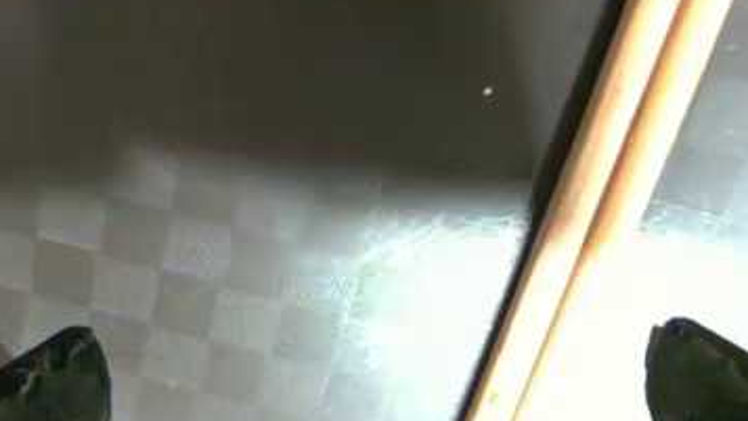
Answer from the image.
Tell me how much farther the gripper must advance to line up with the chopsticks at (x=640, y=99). 4.1 cm ahead.
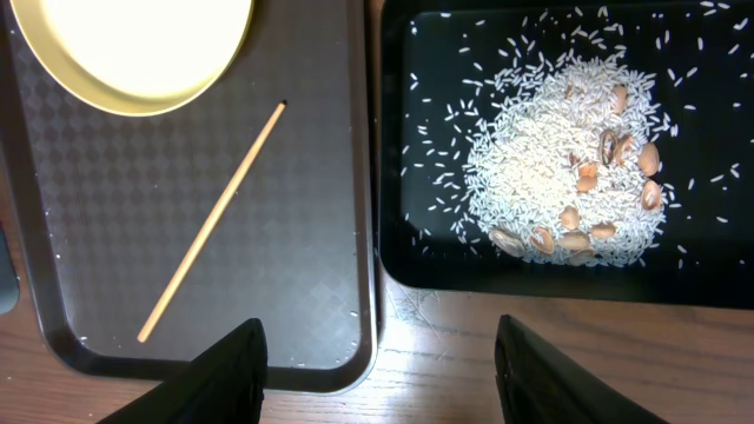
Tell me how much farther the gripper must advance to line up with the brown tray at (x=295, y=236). 18.6 cm ahead.
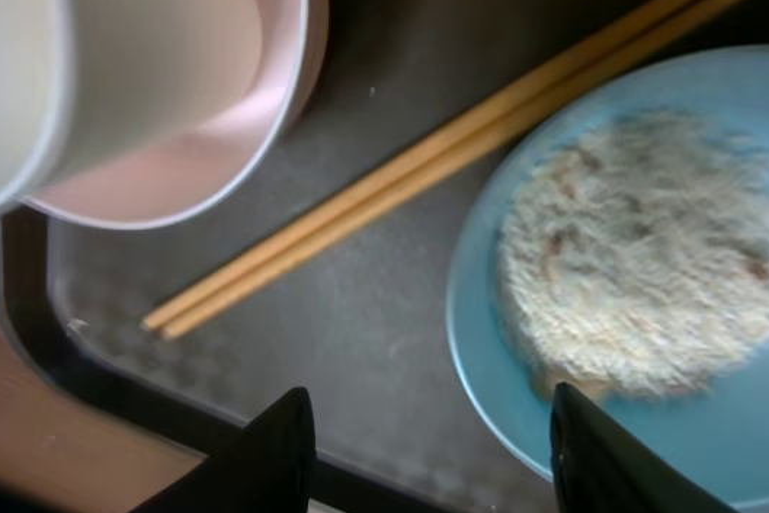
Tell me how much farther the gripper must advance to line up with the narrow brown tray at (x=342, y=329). 8.5 cm ahead.
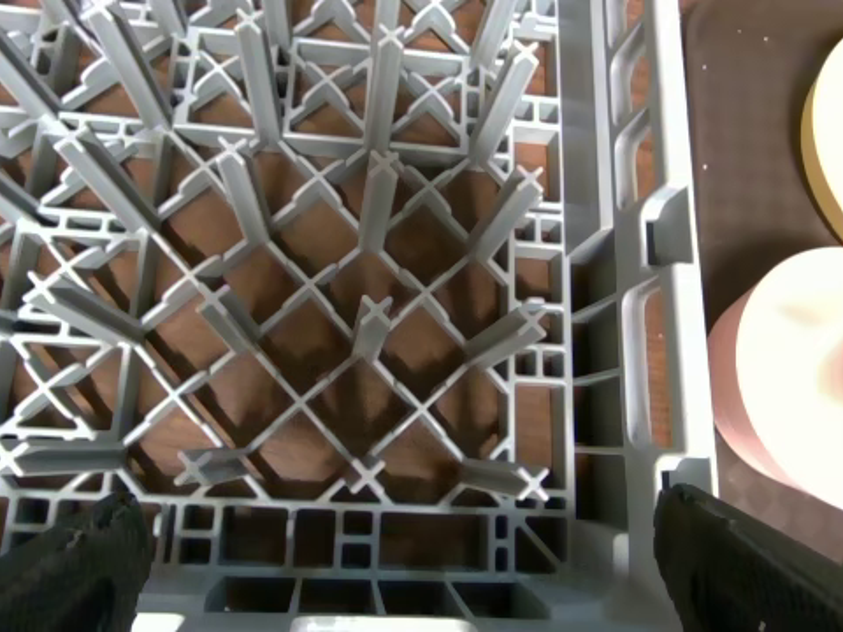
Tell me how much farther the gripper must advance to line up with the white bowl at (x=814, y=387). 12.0 cm ahead.
